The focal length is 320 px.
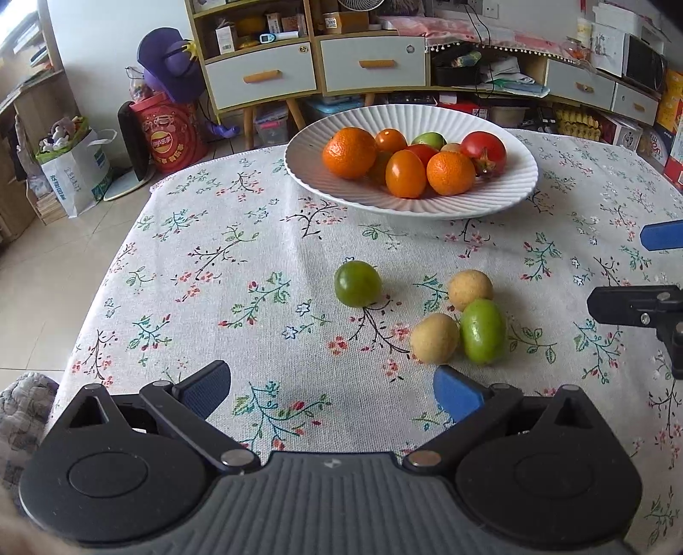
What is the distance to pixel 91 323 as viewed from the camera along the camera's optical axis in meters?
0.20

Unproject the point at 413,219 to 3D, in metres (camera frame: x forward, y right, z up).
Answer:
(0.222, 0.059, 0.053)

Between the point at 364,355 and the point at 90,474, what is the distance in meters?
0.14

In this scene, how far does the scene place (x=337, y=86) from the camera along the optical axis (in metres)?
0.91

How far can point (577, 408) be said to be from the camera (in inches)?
2.59

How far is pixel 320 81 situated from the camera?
2.931 ft

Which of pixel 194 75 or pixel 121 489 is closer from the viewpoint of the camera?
pixel 121 489

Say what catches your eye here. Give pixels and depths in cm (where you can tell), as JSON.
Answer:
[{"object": "tiled floor", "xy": [38, 273]}, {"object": "white ribbed bowl", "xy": [503, 194], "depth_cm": 18.6}, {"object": "round green fruit", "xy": [357, 283], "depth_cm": 17.3}, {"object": "oval green fruit", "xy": [482, 331], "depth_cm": 14.0}]

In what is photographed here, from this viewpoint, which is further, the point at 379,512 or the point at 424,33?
the point at 424,33

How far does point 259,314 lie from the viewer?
0.622 ft

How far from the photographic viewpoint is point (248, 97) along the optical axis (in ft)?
2.96

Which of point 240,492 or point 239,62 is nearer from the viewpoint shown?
point 240,492

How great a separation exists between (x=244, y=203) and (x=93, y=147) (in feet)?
4.20

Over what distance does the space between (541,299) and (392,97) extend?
3.553 ft

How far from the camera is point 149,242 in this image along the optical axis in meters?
0.26

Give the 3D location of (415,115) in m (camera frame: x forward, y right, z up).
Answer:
(0.288, 0.087, 0.185)

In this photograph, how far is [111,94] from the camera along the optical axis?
95.5cm

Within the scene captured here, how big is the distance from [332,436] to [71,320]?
2.992ft
